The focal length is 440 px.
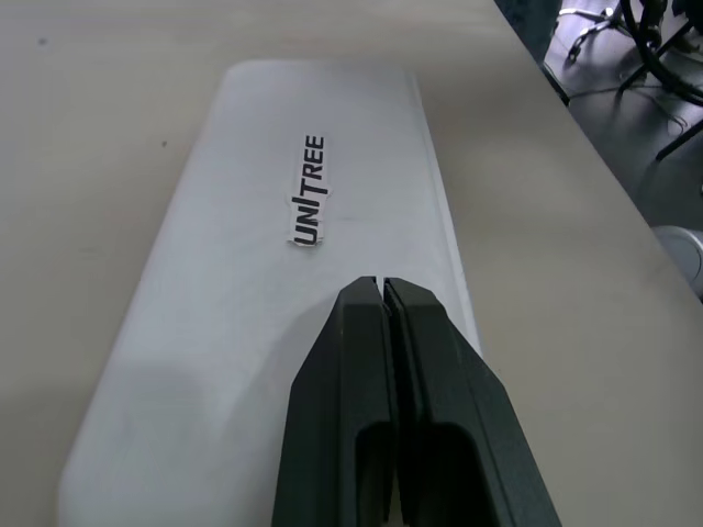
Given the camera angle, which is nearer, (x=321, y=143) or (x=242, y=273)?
(x=242, y=273)

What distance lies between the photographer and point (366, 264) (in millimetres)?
111

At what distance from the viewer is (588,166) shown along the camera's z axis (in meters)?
0.21

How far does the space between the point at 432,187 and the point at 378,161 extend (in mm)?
19

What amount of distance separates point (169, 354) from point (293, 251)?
0.04 m

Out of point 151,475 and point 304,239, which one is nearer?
point 151,475

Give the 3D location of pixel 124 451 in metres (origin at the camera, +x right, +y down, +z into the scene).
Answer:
(-0.043, 0.036, 0.082)

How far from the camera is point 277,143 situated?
14.1cm

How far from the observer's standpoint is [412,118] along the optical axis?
0.16 m

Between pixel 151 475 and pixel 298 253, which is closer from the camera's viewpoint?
pixel 151 475

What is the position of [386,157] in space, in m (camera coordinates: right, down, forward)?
(0.011, -0.035, 0.140)

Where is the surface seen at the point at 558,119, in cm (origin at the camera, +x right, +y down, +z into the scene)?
(11.8, -8.3, 24.3)

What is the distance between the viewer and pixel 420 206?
12.9 cm

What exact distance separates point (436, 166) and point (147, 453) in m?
0.10

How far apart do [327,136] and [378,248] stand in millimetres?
50

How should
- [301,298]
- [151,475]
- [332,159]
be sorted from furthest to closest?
[332,159] → [301,298] → [151,475]

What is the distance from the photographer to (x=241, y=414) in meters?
0.09

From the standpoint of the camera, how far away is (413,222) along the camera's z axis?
4.91 inches

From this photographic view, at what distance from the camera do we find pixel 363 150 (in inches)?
5.53

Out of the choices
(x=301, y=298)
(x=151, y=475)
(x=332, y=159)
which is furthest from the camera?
(x=332, y=159)

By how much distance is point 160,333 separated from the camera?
98mm
